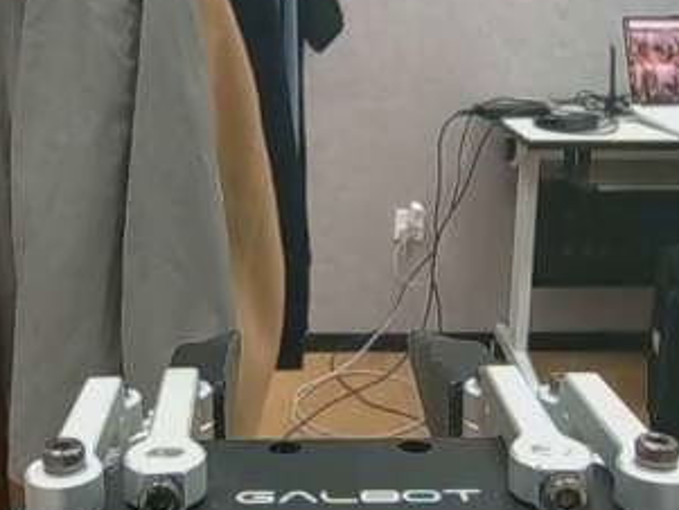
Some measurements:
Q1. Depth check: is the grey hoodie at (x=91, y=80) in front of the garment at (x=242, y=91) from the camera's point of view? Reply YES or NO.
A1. YES

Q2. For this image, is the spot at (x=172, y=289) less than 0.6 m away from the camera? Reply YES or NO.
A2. NO

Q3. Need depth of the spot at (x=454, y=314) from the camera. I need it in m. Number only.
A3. 2.704

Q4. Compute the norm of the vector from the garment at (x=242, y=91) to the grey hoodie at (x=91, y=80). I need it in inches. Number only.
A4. 6.8

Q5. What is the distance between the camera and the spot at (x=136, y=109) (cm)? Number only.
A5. 74.6

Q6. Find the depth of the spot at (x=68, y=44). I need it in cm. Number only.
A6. 76.0

